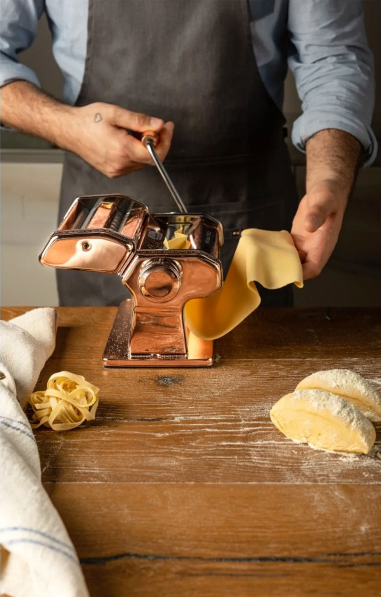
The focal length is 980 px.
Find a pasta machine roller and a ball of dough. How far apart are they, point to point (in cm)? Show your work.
Pasta machine roller: at (143, 273), depth ~ 107.5 cm
Ball of dough: at (323, 422), depth ~ 94.6 cm
Gap across the image ~ 23.2 cm
Depth gap = 107.5 - 94.6 = 12.9 cm
Distance = sqrt(gap across the image**2 + depth gap**2) = sqrt(23.2**2 + 12.9**2) = 26.5 cm
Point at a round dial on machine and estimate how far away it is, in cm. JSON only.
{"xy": [160, 280], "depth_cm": 107.8}
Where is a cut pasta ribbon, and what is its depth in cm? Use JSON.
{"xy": [64, 402], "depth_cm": 99.2}
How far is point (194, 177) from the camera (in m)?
1.547
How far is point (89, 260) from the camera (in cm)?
106.6
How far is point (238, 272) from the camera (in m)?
1.141
